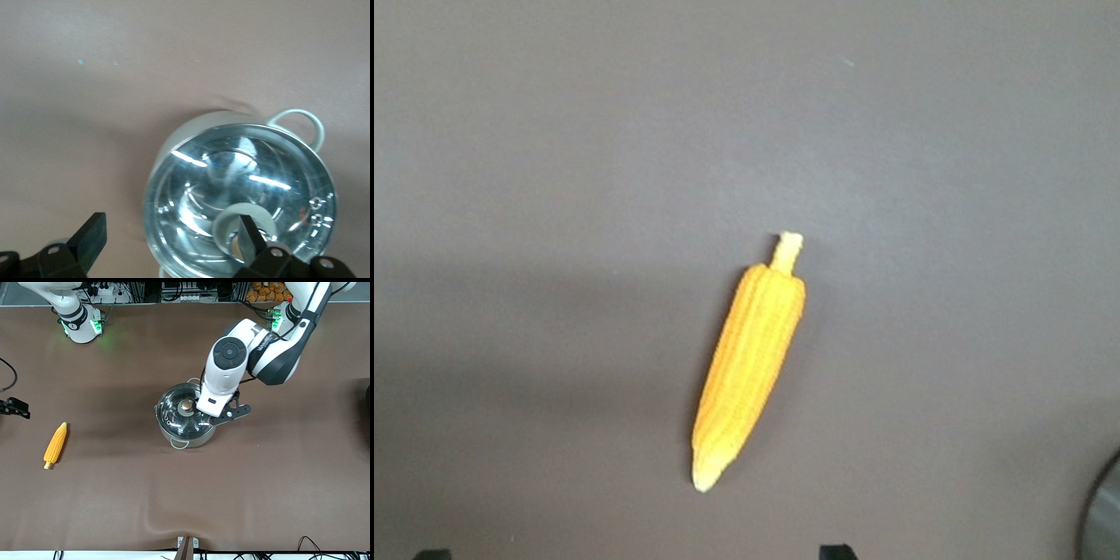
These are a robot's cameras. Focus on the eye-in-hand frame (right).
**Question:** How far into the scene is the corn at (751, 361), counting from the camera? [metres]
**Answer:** It's 0.453 metres away.

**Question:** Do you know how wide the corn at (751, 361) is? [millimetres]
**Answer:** roughly 51 millimetres

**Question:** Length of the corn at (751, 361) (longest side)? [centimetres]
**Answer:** About 21.0 centimetres, I think.

